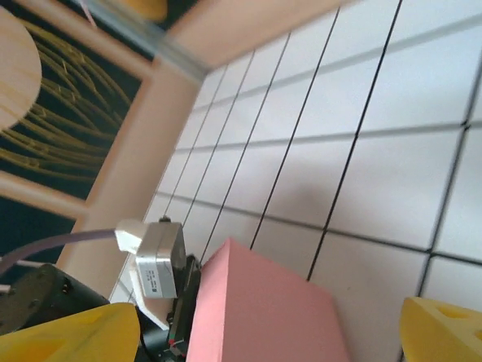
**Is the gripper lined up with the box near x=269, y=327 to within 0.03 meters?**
No.

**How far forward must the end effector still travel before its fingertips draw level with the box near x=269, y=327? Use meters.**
That'd be 0.068 meters.

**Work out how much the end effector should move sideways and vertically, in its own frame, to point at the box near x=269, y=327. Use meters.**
Go 0.003 meters to the right and 0.080 meters down.

